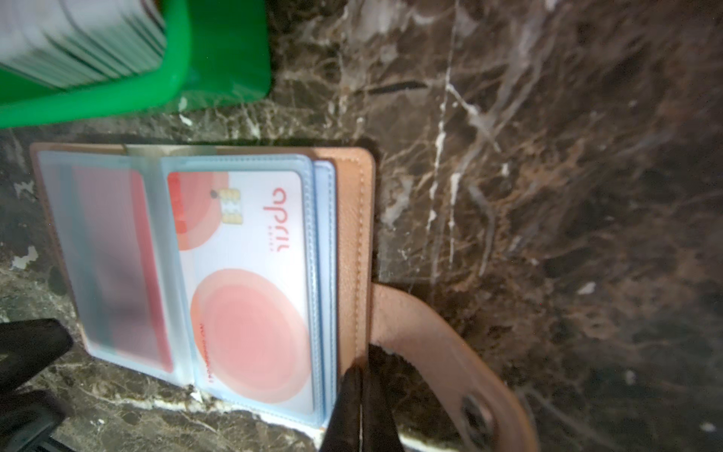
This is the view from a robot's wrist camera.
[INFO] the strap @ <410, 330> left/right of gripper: Right
